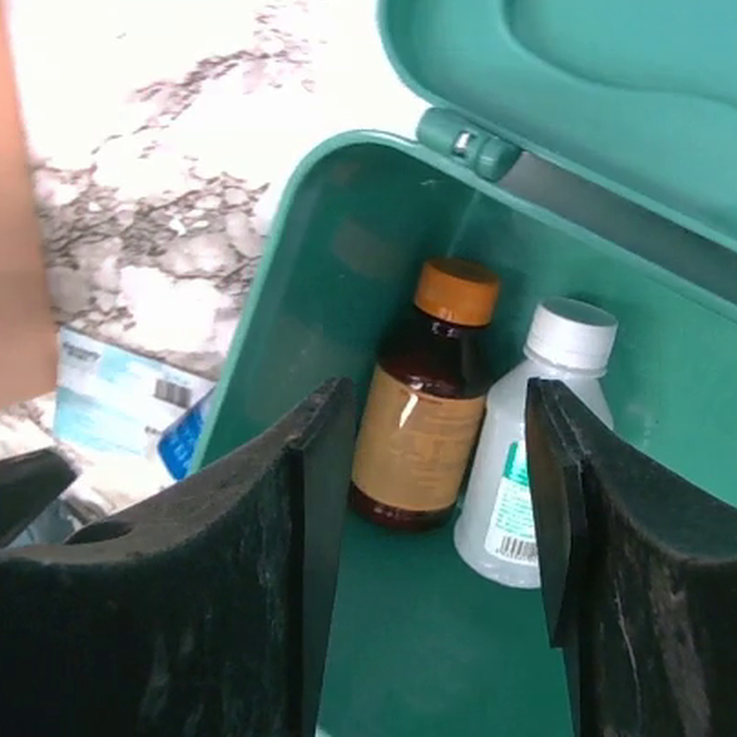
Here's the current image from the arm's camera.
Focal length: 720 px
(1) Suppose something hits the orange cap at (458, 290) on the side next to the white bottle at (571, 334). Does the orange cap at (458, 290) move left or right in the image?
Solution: left
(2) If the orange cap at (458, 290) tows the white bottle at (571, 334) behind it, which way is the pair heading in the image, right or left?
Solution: left
